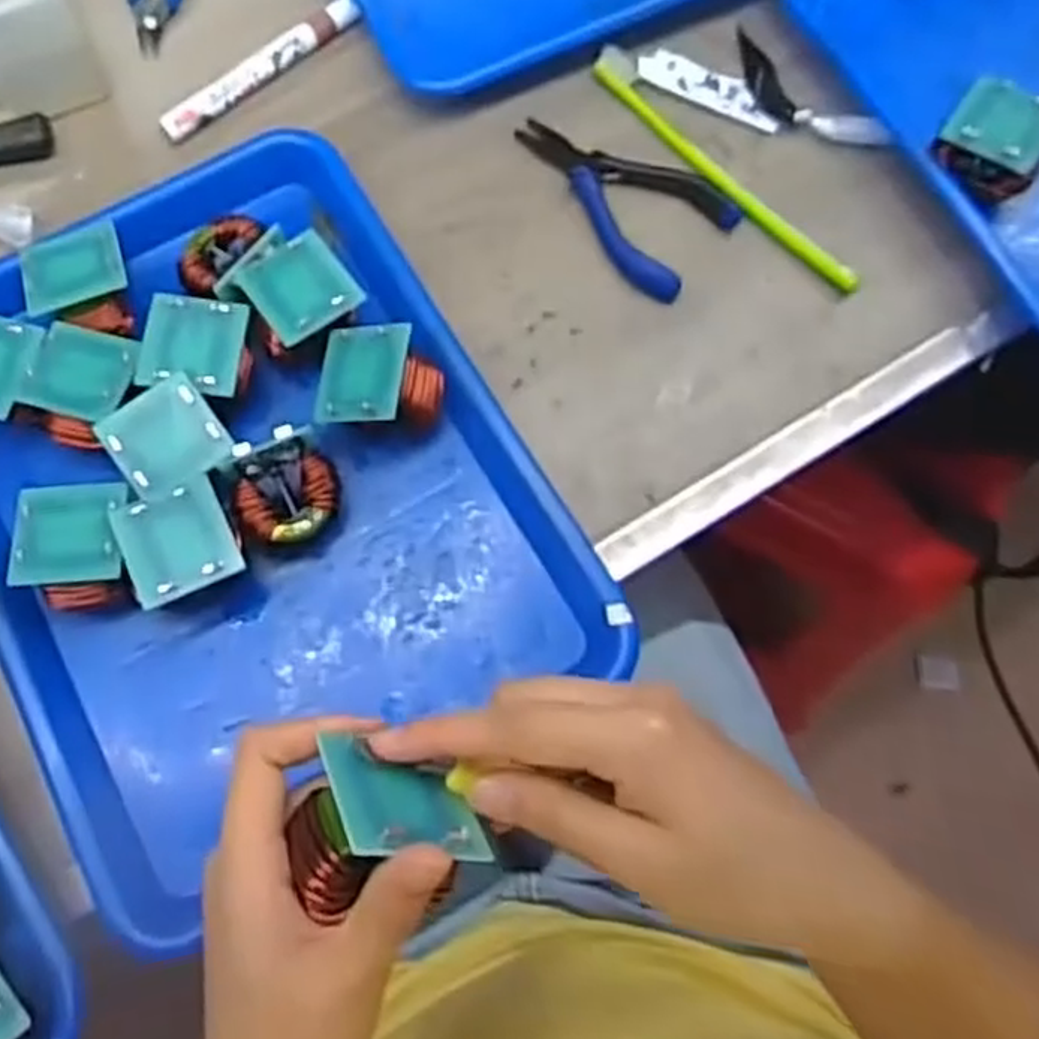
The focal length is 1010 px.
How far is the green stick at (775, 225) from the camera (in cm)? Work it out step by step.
Edges: (599, 57), (849, 294)
Actual span across the view: about 18.4 cm
Span in the image = sqrt((849 - 599)^2 + (294 - 57)^2) = 344 px
Depth = focal length * actual span / span in the image = 1010 * 18.4 / 344 = 54.0 cm
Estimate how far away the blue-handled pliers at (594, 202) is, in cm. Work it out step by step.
Edges: (515, 132), (743, 216)
Actual span across the view: about 13.0 cm
Span in the image = sqrt((743 - 515)^2 + (216 - 132)^2) = 243 px
Depth = focal length * actual span / span in the image = 1010 * 13.0 / 243 = 54.0 cm
